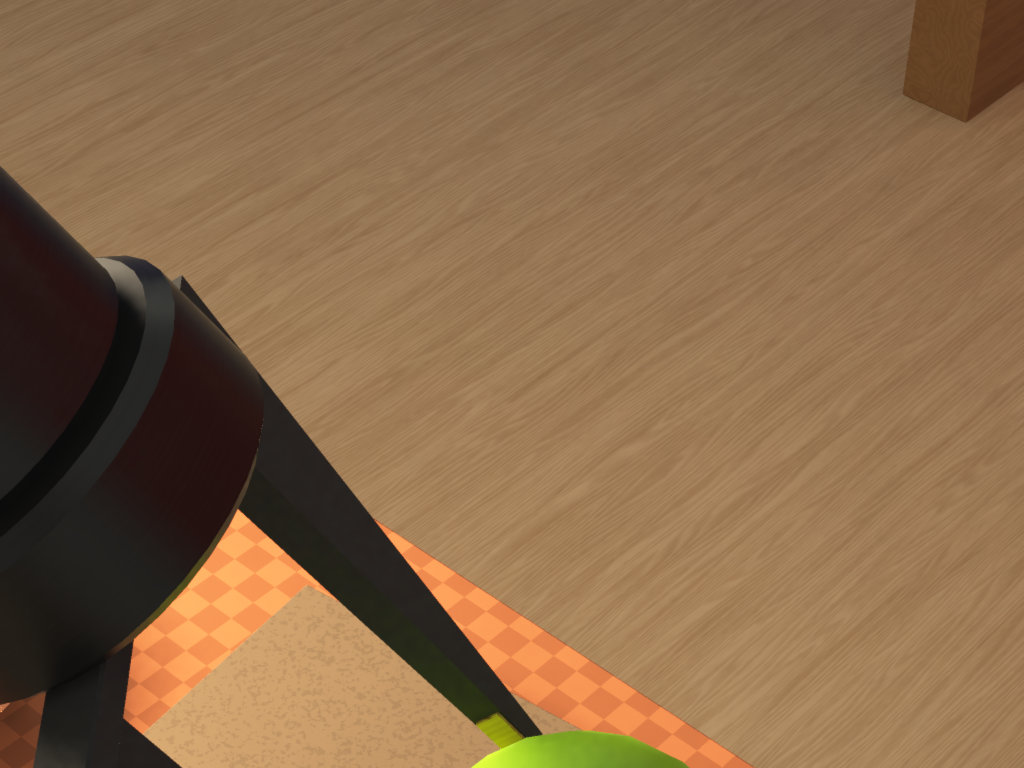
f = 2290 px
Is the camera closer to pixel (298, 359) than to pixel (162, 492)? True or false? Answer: False.
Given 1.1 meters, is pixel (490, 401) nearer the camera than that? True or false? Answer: False.
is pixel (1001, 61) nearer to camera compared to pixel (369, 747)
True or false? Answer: False.
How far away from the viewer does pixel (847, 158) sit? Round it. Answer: Roughly 2.9 meters from the viewpoint.
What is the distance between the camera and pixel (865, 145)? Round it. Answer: Looks like 2.9 meters.
